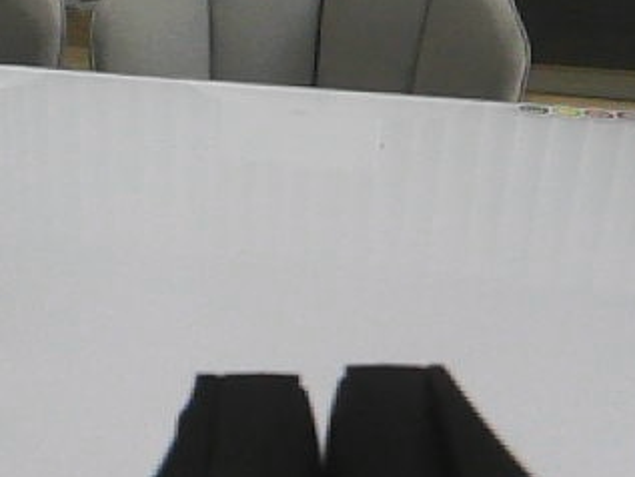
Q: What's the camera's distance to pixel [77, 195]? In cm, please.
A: 64.1 cm
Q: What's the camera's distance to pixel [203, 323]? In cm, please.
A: 50.8 cm
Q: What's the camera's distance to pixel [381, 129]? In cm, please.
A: 79.2 cm
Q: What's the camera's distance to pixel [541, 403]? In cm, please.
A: 46.5 cm
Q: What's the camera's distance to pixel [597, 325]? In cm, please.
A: 53.2 cm
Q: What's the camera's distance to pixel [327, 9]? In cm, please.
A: 115.4 cm
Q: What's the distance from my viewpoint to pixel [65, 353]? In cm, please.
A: 47.4 cm
